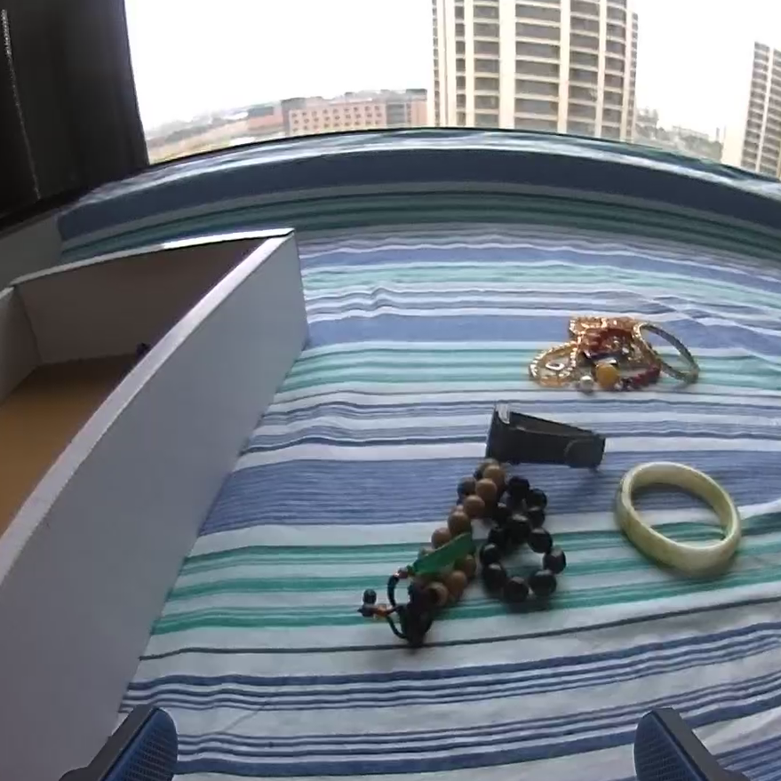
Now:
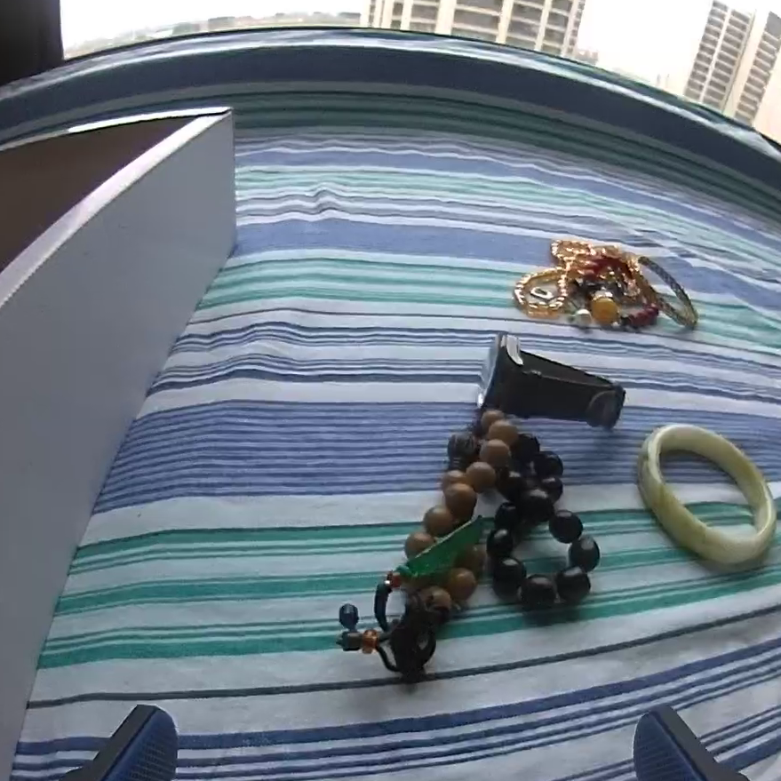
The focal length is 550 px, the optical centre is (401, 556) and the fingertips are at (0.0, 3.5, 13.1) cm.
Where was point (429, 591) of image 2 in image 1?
[430, 584]
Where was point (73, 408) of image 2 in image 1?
[185, 461]
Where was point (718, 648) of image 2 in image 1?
[672, 634]
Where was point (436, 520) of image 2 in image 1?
[440, 538]
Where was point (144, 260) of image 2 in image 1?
[232, 359]
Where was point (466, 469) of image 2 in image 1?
[464, 502]
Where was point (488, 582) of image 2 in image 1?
[479, 582]
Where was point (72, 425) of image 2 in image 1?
[184, 472]
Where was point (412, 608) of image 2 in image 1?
[415, 595]
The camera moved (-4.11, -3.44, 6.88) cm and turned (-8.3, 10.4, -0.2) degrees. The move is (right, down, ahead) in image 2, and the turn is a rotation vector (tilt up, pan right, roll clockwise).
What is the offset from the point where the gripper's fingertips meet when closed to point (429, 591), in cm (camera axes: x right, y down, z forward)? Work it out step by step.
Same point in image 1: (430, 584)
Lens distortion: small
Without the rotation = (430, 584) rotated by (8.3, -10.4, 0.2) degrees = (330, 504)
Parallax in x = 330 - 429 = -99 px
Pixels from centre = 330 - 401 = -71 px
Depth = (focal length * move right - pixels from centre * move ahead) / parallax = (550 * (-4.11) - (-71) * 6.88) / (-99) = (-2260.5 - (-488.48)) / (-99) = -1772.02 / (-99) = 17.9 cm
Right of the camera = (x - centre x) * depth / focal length = (429 - 401) * 17.9 / 550 = 0.9 cm
Down from the camera = (y - centre y) * depth / focal length = (591 - 556) * 17.9 / 550 = 1.1 cm
From the fingertips = (right, down, depth) - fingertips = (0.9, 1.1, 17.9) - (0.0, 3.5, 13.1) = (0.9, -2.4, 4.8) cm
Between the fingers? no
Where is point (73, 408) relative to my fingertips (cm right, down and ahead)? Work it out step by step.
Same point in image 1: (185, 461)
Lens distortion: too large to triangulate
Estimated depth: about 16.2 cm
Right of the camera: about -11.5 cm
Down from the camera: about -5.2 cm
From the fingertips = (right, down, depth) - fingertips = (-11.5, -5.2, 16.2) - (0.0, 3.5, 13.1) = (-11.5, -8.7, 3.1) cm
Between the fingers? no
